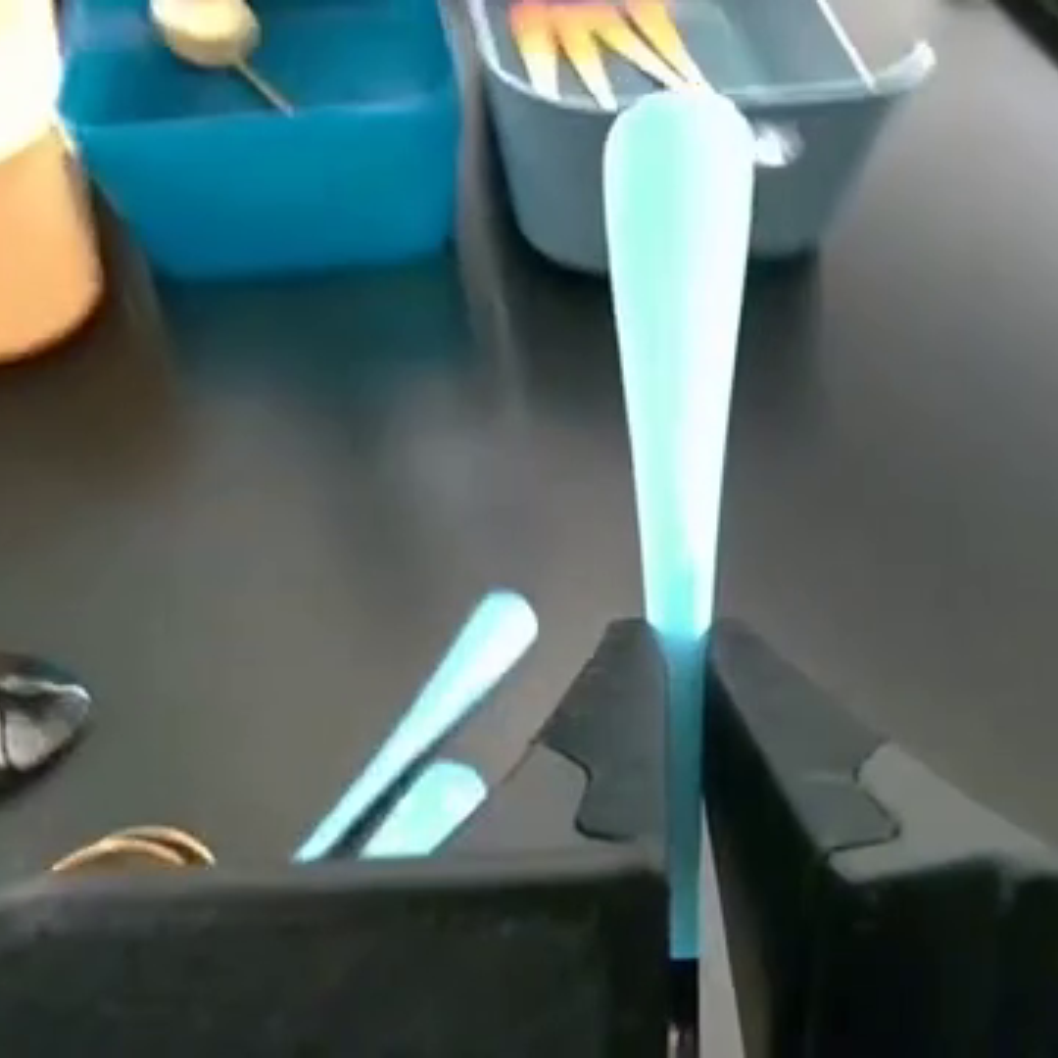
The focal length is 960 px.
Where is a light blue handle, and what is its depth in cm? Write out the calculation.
Location: (492, 645)
Endpoints: (357, 821), (523, 600)
Span in the image = sqrt((523 - 357)^2 + (821 - 600)^2) = 276 px
Physical span ≈ 7.5 cm
Distance = focal length * physical span / span in the image = 960 * 7.5 / 276 = 26.1 cm
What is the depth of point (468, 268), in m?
0.354
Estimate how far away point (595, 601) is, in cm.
27.9
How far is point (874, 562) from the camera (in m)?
0.289
